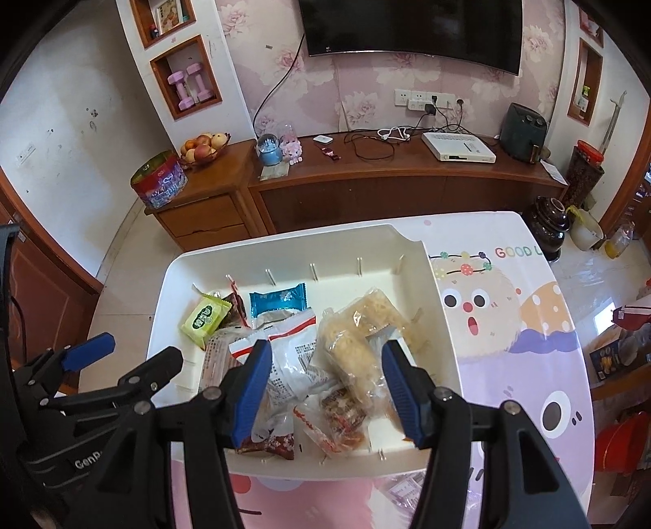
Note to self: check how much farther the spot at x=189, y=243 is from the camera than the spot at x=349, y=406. ~35.0 inches
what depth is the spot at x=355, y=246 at ~11.5 inches
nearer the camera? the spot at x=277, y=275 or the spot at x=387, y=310 the spot at x=387, y=310
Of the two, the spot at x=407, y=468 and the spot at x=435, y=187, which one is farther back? the spot at x=435, y=187
